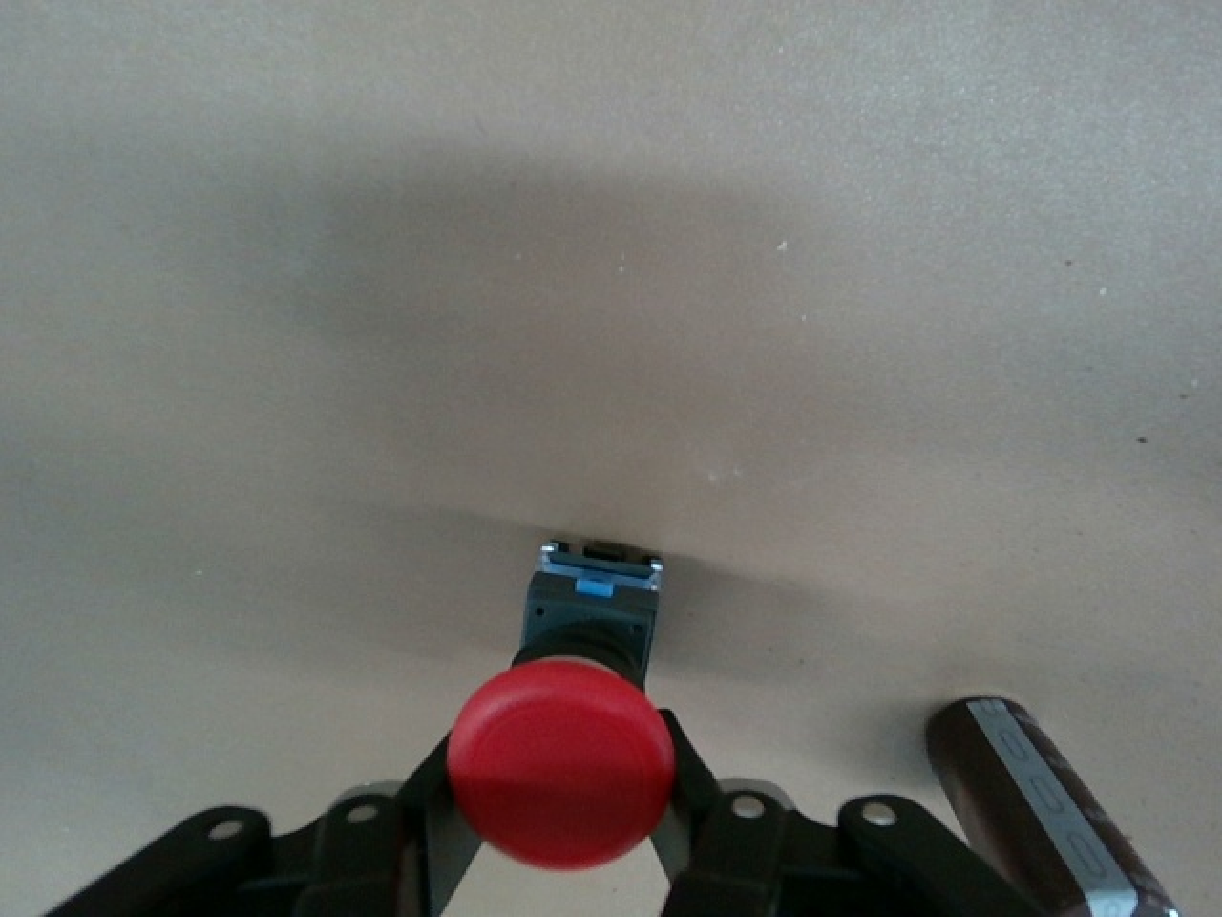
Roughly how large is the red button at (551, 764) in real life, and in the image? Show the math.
Real size: about 3.9 cm
Edge pixels: (449, 764), (673, 764)
Size in the image = 673 - 449 = 224 px
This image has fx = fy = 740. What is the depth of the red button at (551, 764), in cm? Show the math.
Distance from the camera = focal length * real size / size in the image = 740 * 3.9 / 224 = 12.9 cm
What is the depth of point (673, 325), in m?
0.167
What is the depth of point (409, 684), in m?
0.214
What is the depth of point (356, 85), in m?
0.156
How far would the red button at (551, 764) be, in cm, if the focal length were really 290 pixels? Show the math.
Distance from the camera = focal length * real size / size in the image = 290 * 3.9 / 224 = 5.0 cm
